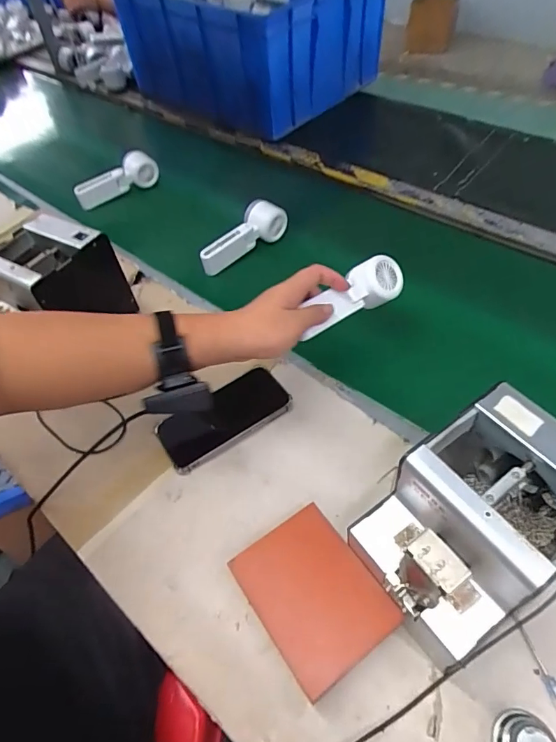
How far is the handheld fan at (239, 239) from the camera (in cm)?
76.8
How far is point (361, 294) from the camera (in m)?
0.536
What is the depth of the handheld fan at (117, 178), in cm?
93.6
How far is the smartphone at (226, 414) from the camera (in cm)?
55.9
